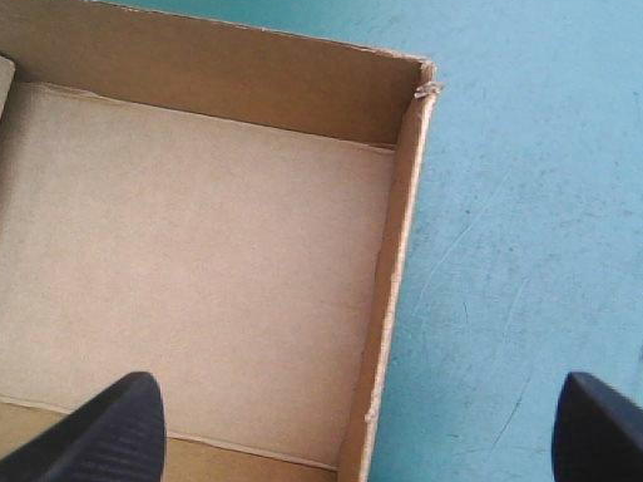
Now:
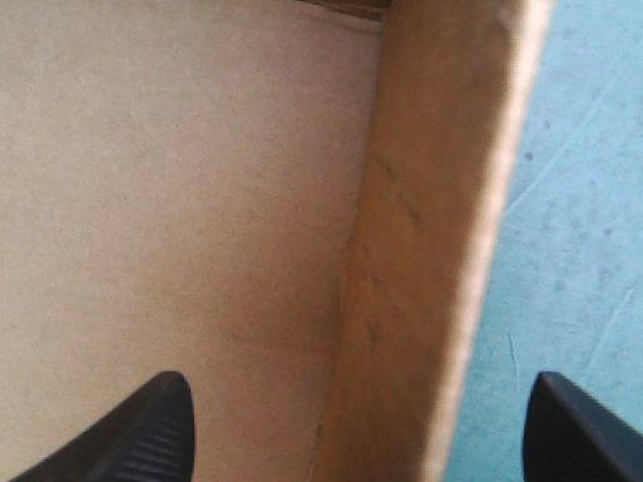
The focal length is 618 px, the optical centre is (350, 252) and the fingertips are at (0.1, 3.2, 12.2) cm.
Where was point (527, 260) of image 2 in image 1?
[470, 263]
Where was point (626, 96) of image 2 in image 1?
[513, 184]
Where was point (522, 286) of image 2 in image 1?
[469, 277]
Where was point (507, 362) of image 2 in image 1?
[464, 317]
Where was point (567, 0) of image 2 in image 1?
[480, 142]
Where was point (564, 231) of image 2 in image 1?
[488, 249]
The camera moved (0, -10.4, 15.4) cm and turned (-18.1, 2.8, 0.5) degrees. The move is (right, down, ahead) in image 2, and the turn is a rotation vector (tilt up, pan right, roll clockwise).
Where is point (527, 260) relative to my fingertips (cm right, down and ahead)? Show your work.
Same point in image 1: (470, 263)
Lens distortion: small
With the camera's turn undone = (470, 263) rotated by (18.1, -2.8, -0.5) degrees = (443, 62)
Disparity in y = 62 − 260 = -198 px
Pixels from centre = 62 − 252 = -190 px
Depth = (focal length × move down − pixels from centre × move ahead) / disparity = (618 × (-10.4) − (-190) × 15.4) / (-198) = (-6427.2 − (-2926)) / (-198) = -3501.2 / (-198) = 17.7 cm
Right of the camera = (x − centre x) × depth / focal length = (527 − 350) × 17.7 / 618 = 5.1 cm
Down from the camera = (y − centre y) × depth / focal length = (260 − 252) × 17.7 / 618 = 0.2 cm
From the fingertips = (right, down, depth) − fingertips = (5.1, 0.2, 17.7) − (0.1, 3.2, 12.2) = (5.0, -3.0, 5.5) cm
Between the fingers? no
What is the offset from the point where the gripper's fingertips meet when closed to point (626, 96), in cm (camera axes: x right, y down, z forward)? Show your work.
Same point in image 1: (513, 184)
Lens distortion: small
With the camera's turn undone = (513, 184) rotated by (18.1, -2.8, -0.5) degrees = (493, -27)
Disparity in x = 493 − 626 = -133 px
Pixels from centre = 493 − 350 = 143 px
Depth = (focal length × move right − pixels from centre × move ahead) / disparity = (618 × 0 − 143 × 15.4) / (-133) = (0 − 2202.2) / (-133) = -2202.2 / (-133) = 16.6 cm
Right of the camera = (x − centre x) × depth / focal length = (626 − 350) × 16.6 / 618 = 7.4 cm
Down from the camera = (y − centre y) × depth / focal length = (96 − 252) × 16.6 / 618 = -4.2 cm
From the fingertips = (right, down, depth) − fingertips = (7.4, -4.2, 16.6) − (0.1, 3.2, 12.2) = (7.3, -7.4, 4.4) cm
Between the fingers? no
